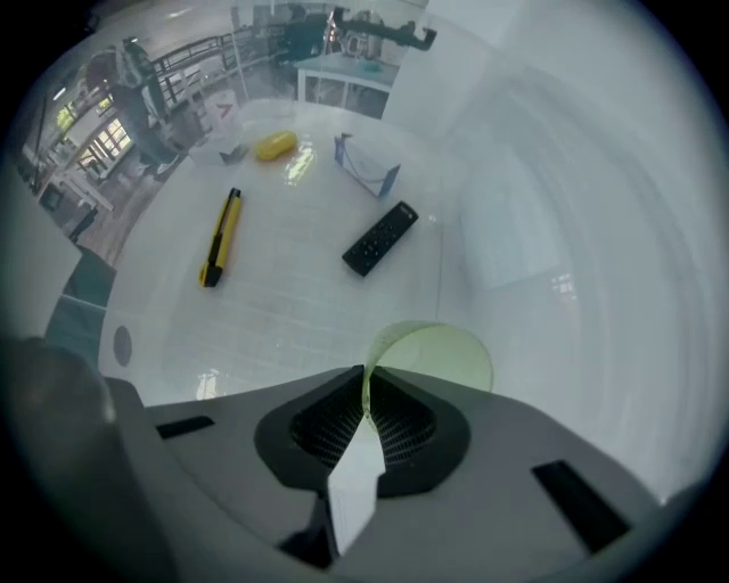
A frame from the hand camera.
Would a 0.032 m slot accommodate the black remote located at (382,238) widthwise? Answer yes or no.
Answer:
No
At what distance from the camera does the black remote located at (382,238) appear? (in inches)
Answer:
10.4 in
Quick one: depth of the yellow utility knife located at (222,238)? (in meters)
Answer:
0.220 m
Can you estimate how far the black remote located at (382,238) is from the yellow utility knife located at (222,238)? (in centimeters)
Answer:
25.5 cm
